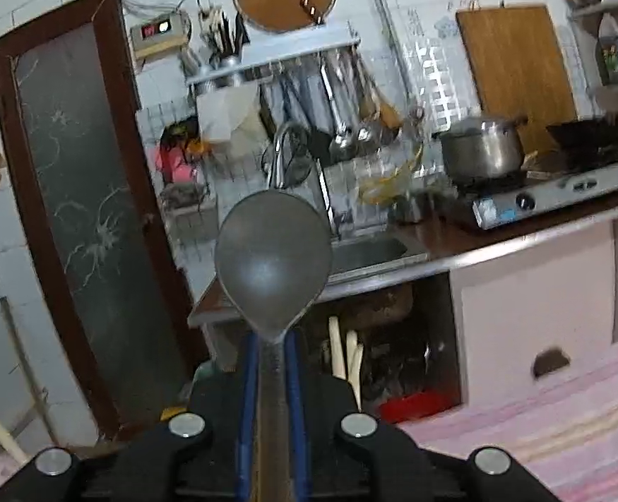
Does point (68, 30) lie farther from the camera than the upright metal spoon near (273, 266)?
Yes

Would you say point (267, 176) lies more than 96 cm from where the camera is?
Yes

